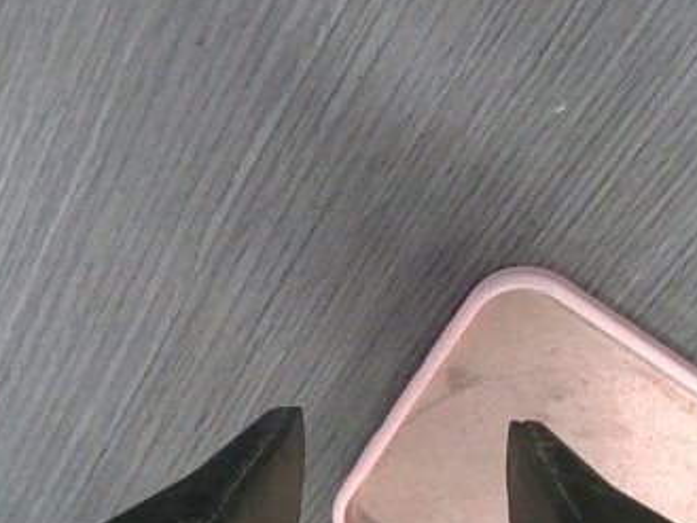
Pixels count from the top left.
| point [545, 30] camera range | 16 centimetres |
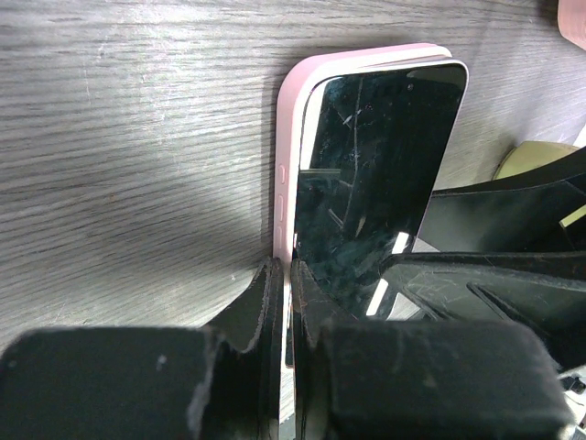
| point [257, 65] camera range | 10 centimetres |
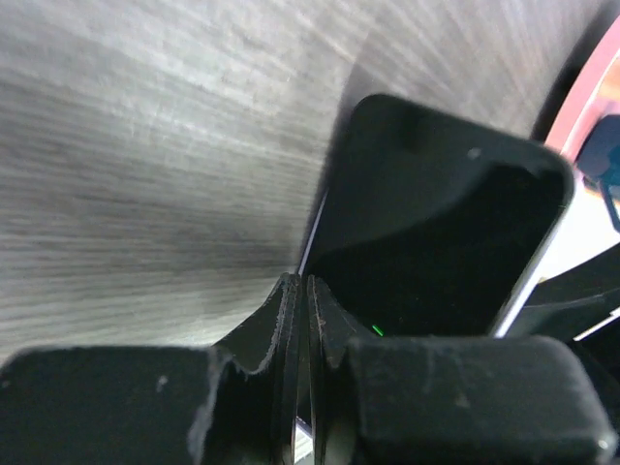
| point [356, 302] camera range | 15 centimetres |
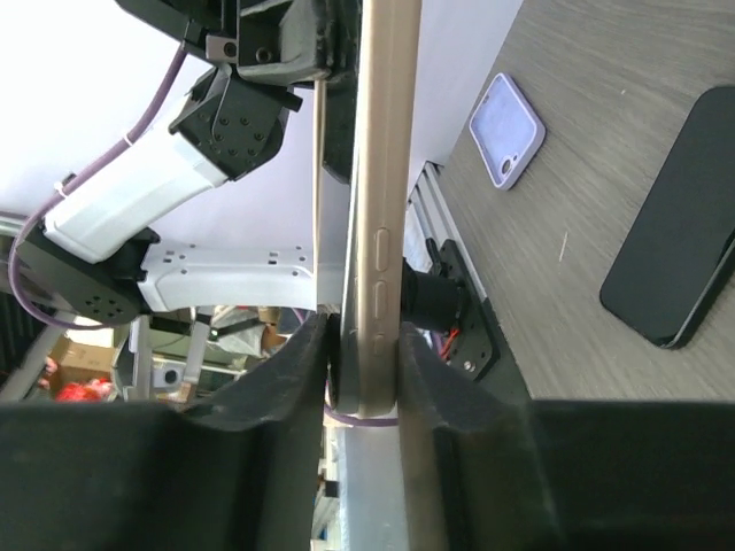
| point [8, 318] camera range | 350 centimetres |
